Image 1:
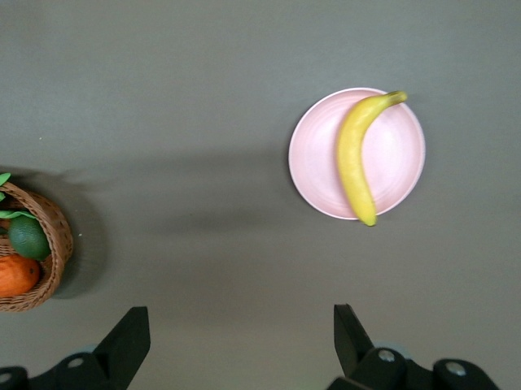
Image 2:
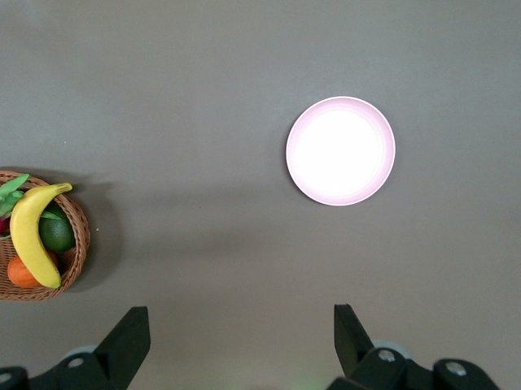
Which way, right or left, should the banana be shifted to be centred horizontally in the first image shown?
Left
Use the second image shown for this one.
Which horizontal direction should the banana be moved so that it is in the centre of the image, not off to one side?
Right
